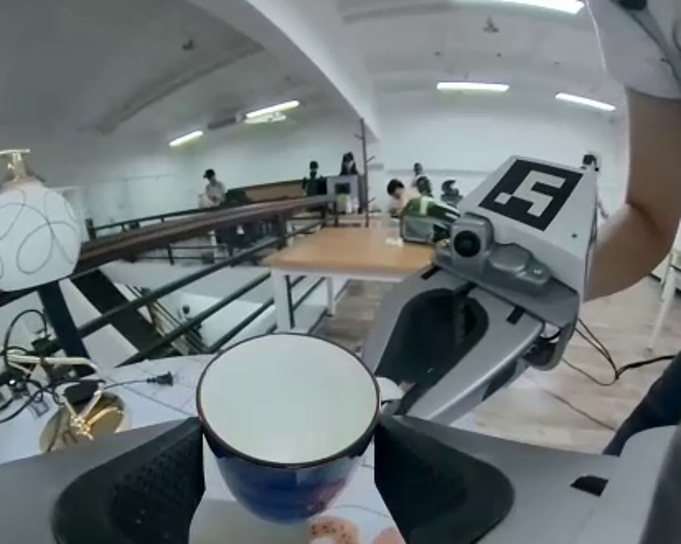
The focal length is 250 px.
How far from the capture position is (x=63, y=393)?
0.655ft

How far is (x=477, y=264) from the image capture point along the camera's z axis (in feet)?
0.550

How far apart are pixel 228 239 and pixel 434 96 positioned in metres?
4.315

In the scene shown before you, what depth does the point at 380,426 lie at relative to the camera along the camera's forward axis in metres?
0.078

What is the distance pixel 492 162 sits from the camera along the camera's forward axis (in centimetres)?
414.7

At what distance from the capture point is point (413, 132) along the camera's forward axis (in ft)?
14.159

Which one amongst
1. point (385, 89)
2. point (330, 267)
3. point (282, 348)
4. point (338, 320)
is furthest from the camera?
point (385, 89)

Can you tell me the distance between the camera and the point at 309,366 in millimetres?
89

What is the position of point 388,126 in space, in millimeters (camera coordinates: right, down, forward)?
(940, -2651, 4351)

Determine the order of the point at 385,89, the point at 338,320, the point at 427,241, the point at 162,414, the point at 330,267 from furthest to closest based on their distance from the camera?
the point at 385,89, the point at 338,320, the point at 427,241, the point at 330,267, the point at 162,414

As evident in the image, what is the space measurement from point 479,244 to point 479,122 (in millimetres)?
5226

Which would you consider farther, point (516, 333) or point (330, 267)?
point (330, 267)

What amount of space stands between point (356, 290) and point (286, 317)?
145.6cm

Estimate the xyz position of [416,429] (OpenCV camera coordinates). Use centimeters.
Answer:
(2.5, 4.8, 6.9)

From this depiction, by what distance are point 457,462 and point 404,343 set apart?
0.121m

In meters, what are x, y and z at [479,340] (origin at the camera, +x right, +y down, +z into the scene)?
(0.082, 0.038, 0.138)

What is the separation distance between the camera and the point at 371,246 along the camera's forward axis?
1269 mm

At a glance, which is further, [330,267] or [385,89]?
[385,89]

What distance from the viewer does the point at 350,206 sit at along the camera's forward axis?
2.771 meters

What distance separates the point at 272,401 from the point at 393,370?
0.101 meters

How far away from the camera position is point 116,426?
0.212m

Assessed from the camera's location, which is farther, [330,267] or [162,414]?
[330,267]

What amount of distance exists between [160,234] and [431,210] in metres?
1.202
